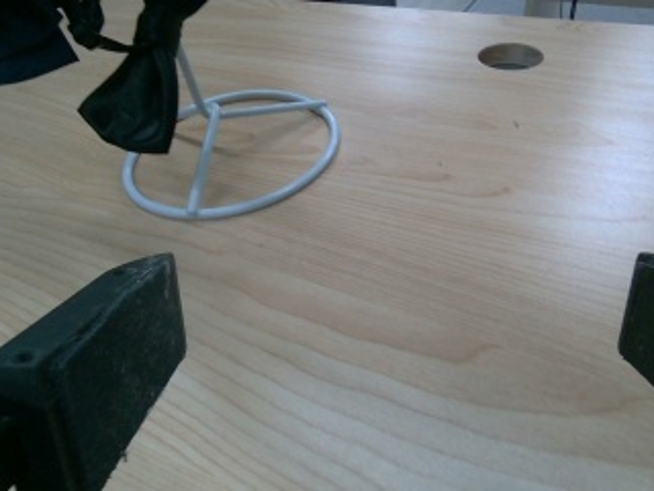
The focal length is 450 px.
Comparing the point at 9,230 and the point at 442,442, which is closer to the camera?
the point at 442,442

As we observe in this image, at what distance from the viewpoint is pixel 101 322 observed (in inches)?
2.67

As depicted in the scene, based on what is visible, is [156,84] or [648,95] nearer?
[156,84]

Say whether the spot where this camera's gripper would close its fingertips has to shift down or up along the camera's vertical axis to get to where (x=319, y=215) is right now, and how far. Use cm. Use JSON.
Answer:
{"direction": "up", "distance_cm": 2.2}

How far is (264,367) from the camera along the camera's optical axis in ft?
0.586

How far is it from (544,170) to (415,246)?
0.091 meters

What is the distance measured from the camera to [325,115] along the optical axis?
298mm

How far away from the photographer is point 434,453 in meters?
0.145

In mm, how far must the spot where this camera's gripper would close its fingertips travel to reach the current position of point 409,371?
71

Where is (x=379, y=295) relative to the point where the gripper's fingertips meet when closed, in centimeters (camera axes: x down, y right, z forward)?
(1.5, 0.5, 8.3)

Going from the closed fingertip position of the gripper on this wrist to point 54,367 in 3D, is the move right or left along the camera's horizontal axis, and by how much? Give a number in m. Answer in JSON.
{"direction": "left", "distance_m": 0.053}

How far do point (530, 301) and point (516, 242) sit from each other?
0.113 feet

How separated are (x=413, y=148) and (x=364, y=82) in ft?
0.311

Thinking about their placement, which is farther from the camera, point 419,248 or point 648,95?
point 648,95

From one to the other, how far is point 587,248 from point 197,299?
0.180 meters

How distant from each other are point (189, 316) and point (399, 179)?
0.429 feet

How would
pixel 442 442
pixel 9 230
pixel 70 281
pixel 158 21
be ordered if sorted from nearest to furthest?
pixel 442 442 < pixel 158 21 < pixel 70 281 < pixel 9 230

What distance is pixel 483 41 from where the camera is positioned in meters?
0.358

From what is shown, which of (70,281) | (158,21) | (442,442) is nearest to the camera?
(442,442)

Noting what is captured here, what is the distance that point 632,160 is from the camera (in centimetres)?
23.1

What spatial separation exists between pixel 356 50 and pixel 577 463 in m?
0.341

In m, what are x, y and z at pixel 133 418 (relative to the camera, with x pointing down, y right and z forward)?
(0.028, -0.032, 0.076)

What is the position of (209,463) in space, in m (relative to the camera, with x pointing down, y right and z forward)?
(0.075, -0.040, 0.156)

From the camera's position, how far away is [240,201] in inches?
9.96

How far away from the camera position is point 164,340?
0.284 ft

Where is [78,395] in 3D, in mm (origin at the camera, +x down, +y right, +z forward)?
(20, -33, 62)

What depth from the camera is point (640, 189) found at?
215 millimetres
